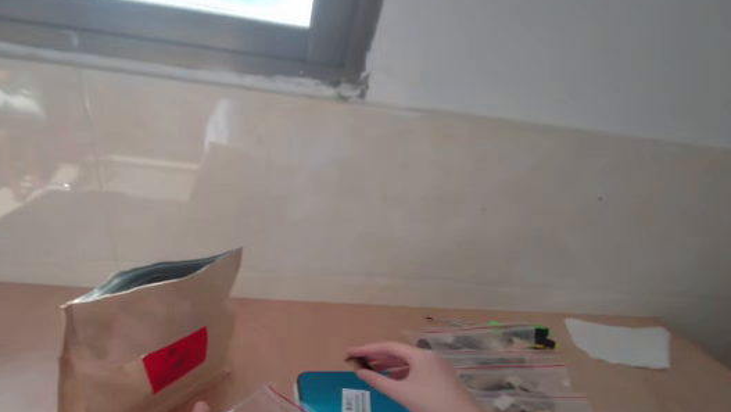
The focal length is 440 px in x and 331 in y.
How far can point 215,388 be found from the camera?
431 millimetres

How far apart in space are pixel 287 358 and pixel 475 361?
0.787ft

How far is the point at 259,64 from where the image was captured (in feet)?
1.853

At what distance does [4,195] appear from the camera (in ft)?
7.207

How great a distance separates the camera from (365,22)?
0.571m

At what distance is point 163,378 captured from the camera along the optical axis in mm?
341

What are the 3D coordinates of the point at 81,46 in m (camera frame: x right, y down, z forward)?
(-0.299, -0.212, 0.524)

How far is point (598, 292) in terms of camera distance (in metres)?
0.754

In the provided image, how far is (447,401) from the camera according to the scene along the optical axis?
29.9 cm

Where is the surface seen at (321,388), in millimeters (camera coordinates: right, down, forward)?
(-45, 260, 428)

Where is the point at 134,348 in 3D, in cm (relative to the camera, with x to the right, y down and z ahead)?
(-17.9, 14.3, 30.5)

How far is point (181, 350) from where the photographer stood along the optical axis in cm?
34.1

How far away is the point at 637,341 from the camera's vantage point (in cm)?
67.8
